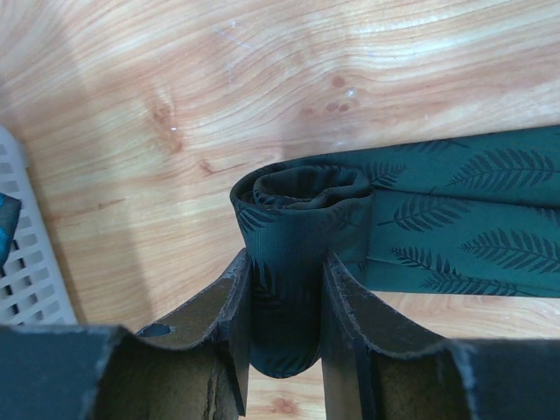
closer to camera (point x=465, y=124 vs point x=262, y=309)	Point x=262, y=309.
less depth (point x=379, y=34 vs point x=78, y=130)	Point x=379, y=34.
d(point x=465, y=124, point x=78, y=130)	20 centimetres.
point x=544, y=28 z distance from camera	14 centimetres.
